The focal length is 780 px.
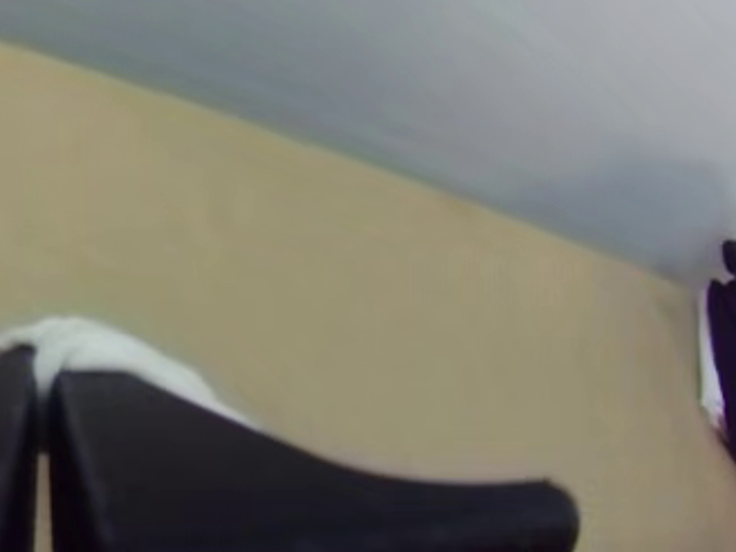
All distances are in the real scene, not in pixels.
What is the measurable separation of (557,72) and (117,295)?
0.497 metres

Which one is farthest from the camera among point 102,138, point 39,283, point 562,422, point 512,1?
point 512,1

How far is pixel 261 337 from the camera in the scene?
389mm

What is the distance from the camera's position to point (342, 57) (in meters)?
0.619

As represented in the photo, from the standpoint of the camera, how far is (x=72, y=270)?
334mm

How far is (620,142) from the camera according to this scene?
0.796m

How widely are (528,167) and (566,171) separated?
53 millimetres

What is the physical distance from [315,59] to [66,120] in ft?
0.900

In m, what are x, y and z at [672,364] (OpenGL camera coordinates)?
(0.296, -0.088, -0.692)

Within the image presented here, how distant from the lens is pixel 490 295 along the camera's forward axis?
0.548 m

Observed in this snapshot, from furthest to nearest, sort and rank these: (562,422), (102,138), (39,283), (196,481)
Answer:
(562,422), (102,138), (39,283), (196,481)

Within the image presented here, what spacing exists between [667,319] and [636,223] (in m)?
0.210

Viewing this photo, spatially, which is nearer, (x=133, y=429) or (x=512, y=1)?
(x=133, y=429)

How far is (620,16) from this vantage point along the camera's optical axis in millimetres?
660

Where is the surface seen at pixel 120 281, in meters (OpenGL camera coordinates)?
(-0.116, -0.003, -0.350)

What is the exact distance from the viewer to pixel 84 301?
329 millimetres

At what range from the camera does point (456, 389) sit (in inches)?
18.38

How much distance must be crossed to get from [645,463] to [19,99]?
1.686 ft

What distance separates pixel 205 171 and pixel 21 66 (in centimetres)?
12.1

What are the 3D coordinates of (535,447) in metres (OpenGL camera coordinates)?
(0.114, -0.109, -0.488)

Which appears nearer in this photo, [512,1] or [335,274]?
[335,274]

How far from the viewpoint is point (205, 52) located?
1.900ft

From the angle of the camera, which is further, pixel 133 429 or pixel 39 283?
pixel 39 283
